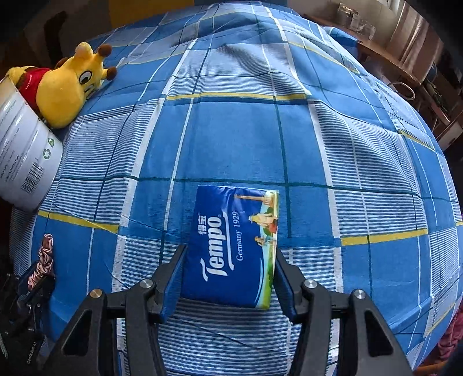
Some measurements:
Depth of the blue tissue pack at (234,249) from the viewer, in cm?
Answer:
9.8 centimetres
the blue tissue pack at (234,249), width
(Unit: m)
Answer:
0.051 metres
